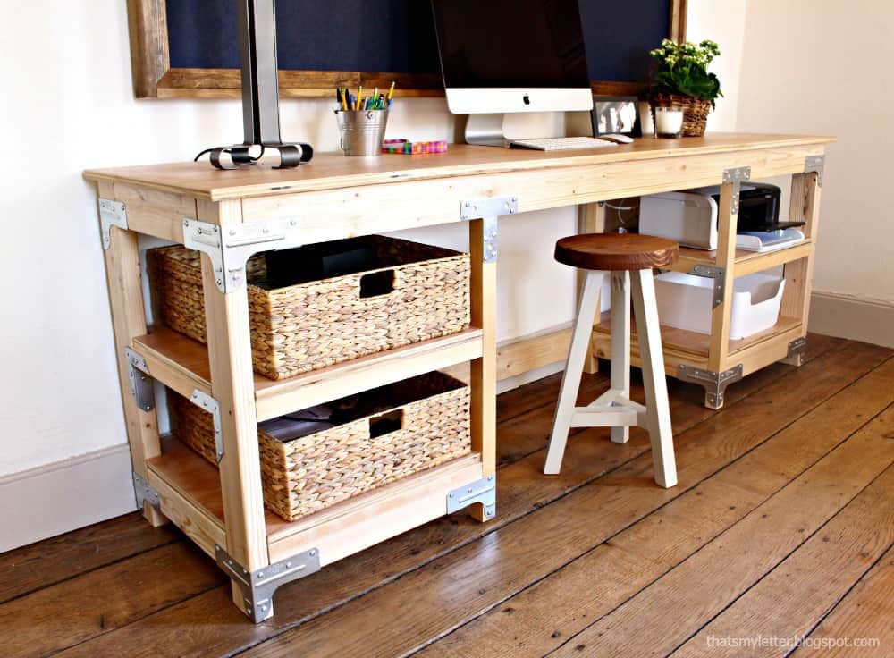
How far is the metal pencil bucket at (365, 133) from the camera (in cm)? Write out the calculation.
Edge pixels: (335, 117), (388, 117)
True size ≈ 11.9 cm
Apparent size = 388 - 335 = 53 px
Focal length ≈ 810 px
Depth = focal length × true size / apparent size = 810 × 11.9 / 53 = 181.9 cm
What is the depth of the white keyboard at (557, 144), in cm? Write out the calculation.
Edge pixels: (510, 147), (614, 142)
True size ≈ 27.7 cm
Apparent size = √((614 - 510)² + (147 - 142)²) = 104 px
Depth = focal length × true size / apparent size = 810 × 27.7 / 104 = 215.7 cm
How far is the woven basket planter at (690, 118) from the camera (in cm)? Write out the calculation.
Edge pixels: (648, 103), (712, 108)
True size ≈ 21.3 cm
Apparent size = √((712 - 648)² + (108 - 103)²) = 64 px
Depth = focal length × true size / apparent size = 810 × 21.3 / 64 = 269.6 cm
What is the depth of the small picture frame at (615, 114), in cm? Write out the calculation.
Edge pixels: (591, 119), (640, 119)
True size ≈ 15.8 cm
Apparent size = 640 - 591 = 49 px
Depth = focal length × true size / apparent size = 810 × 15.8 / 49 = 261.2 cm
